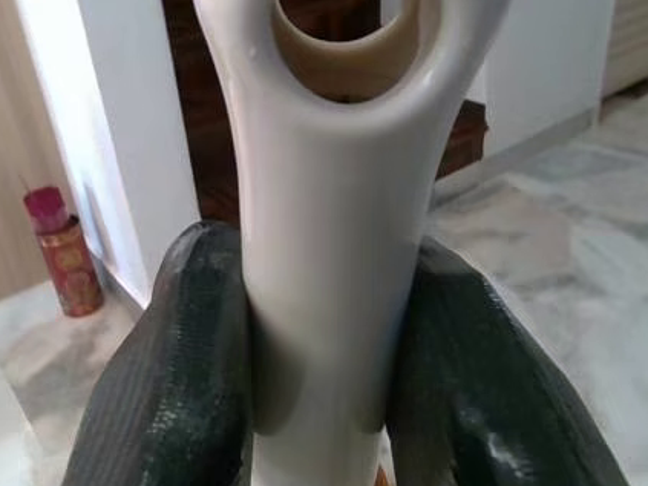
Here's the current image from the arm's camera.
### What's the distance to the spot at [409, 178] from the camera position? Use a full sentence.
The spot at [409, 178] lies at roughly 6.6 centimeters from the camera.

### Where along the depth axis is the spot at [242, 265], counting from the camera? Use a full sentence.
The spot at [242, 265] lies at roughly 7.5 centimeters from the camera.

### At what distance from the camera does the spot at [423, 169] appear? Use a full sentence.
The estimated depth of the spot at [423, 169] from the camera is 6.7 centimeters.

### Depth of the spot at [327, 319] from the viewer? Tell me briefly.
The scene depth at the spot at [327, 319] is 7.0 centimeters.

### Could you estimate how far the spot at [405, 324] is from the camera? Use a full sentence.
Along the camera's viewing axis, the spot at [405, 324] is 7.9 centimeters out.

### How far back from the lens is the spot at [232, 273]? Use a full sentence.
From the lens, the spot at [232, 273] is about 7.3 centimeters away.

